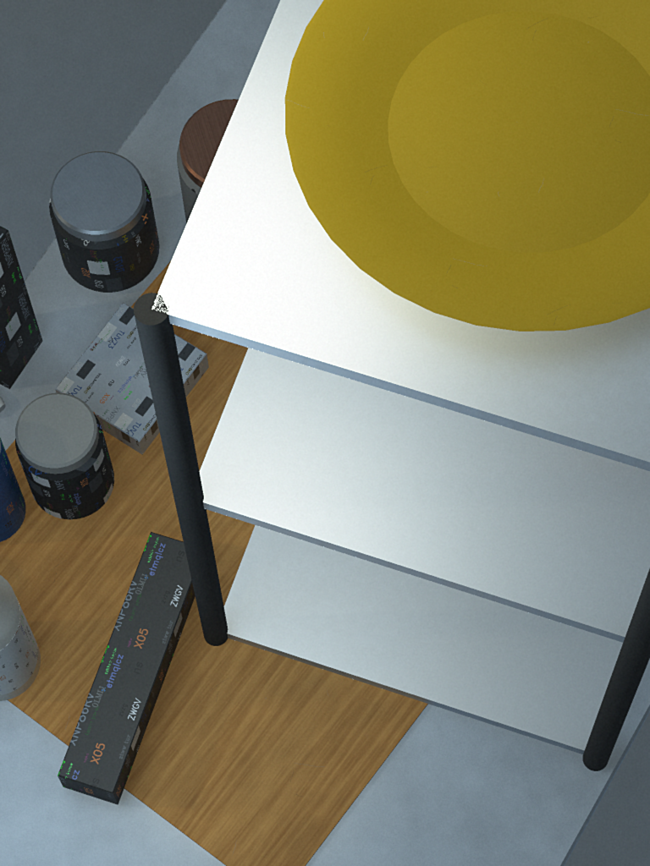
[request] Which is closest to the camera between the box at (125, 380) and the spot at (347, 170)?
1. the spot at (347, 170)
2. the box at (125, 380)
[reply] 1
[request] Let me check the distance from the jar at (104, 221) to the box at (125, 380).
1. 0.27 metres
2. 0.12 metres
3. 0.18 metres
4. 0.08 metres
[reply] 2
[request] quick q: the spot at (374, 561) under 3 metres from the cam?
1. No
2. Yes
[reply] 2
